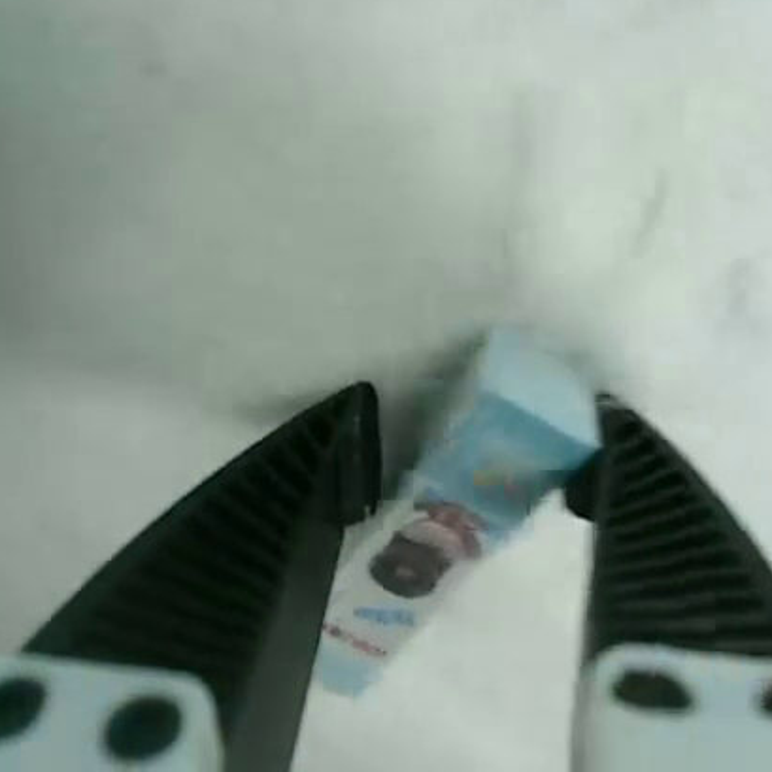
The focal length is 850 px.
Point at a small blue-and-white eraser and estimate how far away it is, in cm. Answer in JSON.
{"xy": [461, 489], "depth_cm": 12.9}
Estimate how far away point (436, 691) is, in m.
0.18
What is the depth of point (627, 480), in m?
0.12
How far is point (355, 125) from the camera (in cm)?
12.9
